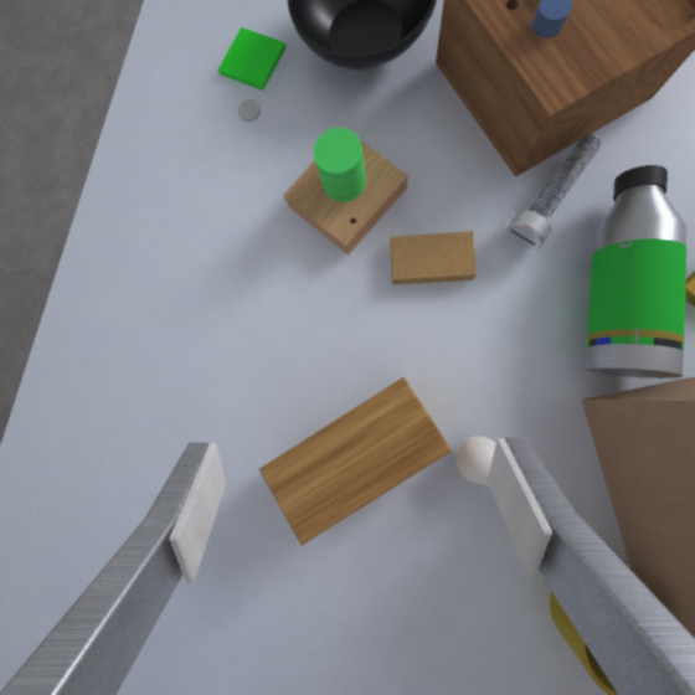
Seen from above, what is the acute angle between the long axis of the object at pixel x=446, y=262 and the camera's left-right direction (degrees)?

2°

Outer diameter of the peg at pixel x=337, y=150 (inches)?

1.3 in

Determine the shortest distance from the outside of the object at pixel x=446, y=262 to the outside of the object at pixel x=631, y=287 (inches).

3.0 in

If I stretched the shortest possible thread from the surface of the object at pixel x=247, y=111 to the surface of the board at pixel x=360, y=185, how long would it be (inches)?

3.1 in

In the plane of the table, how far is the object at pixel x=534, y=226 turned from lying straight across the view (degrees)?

54°

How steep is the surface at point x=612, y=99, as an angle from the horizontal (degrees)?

90°

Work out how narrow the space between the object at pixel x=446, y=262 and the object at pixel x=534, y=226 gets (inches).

0.9 in

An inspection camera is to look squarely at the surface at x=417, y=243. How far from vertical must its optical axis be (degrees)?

0°

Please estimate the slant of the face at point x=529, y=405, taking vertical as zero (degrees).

90°

